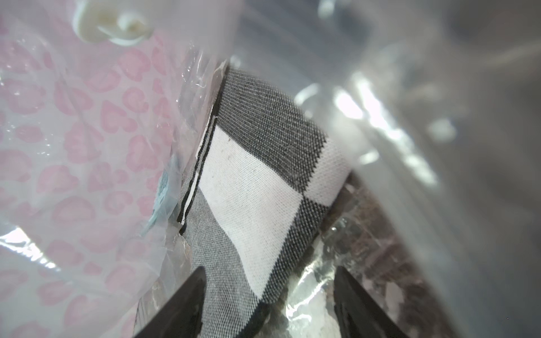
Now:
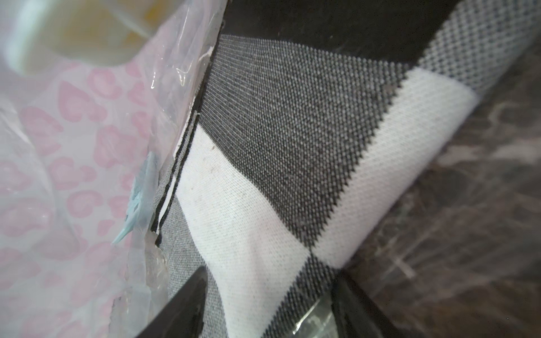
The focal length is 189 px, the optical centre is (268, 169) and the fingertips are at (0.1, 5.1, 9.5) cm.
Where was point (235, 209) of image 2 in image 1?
[248, 184]
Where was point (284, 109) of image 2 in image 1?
[281, 100]
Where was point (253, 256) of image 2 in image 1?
[264, 214]
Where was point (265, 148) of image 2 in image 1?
[269, 131]
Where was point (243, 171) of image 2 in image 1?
[253, 153]
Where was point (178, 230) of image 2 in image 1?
[201, 214]
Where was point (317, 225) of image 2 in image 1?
[307, 175]
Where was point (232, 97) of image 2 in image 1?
[243, 99]
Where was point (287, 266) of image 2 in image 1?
[288, 211]
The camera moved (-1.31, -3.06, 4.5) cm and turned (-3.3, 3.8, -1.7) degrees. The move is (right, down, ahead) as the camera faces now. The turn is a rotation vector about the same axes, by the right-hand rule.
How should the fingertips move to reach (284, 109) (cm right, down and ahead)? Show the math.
In image 1: (281, 100)
Lens distortion: small, but non-square pixels can throw off triangulation
Depth by eye ≈ 11.3 cm
Right of the camera ≈ 0.9 cm
Down from the camera ≈ -3.4 cm
From the fingertips = (right, down, depth) - fingertips = (0.9, -3.4, 11.3) - (0.1, 5.1, 9.5) = (0.8, -8.5, 1.8) cm
Would closing now pinch that exact spot? no
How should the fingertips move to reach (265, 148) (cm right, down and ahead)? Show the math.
In image 1: (269, 131)
Lens distortion: small, but non-square pixels can throw off triangulation
Depth by eye ≈ 12.3 cm
Right of the camera = (x - centre x) × depth / focal length = (265 - 268) × 12.3 / 189 = -0.2 cm
Down from the camera = (y - centre y) × depth / focal length = (148 - 169) × 12.3 / 189 = -1.4 cm
From the fingertips = (right, down, depth) - fingertips = (-0.2, -1.4, 12.3) - (0.1, 5.1, 9.5) = (-0.3, -6.5, 2.8) cm
Would closing now pinch that exact spot? no
